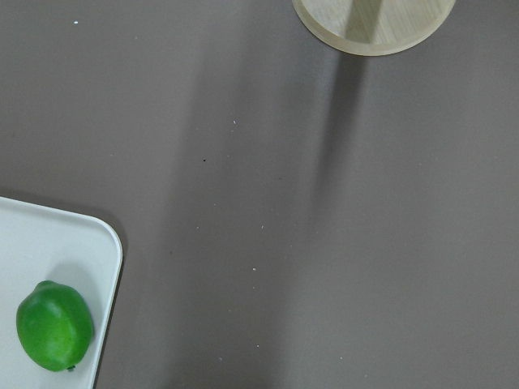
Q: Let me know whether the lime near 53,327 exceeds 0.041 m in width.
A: yep
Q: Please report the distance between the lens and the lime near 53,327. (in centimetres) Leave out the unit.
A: 28.9
